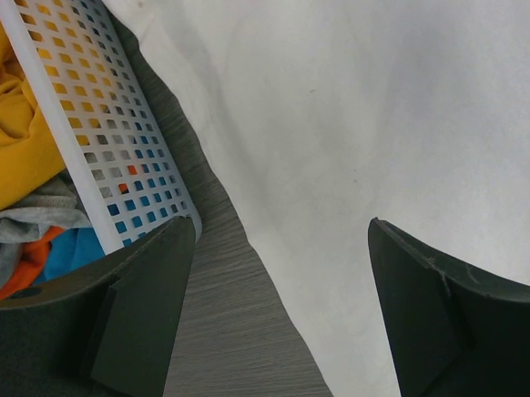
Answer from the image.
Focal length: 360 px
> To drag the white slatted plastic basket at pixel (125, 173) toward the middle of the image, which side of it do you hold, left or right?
Right
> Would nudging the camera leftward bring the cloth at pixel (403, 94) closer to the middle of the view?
No
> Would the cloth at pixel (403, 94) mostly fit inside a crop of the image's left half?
No
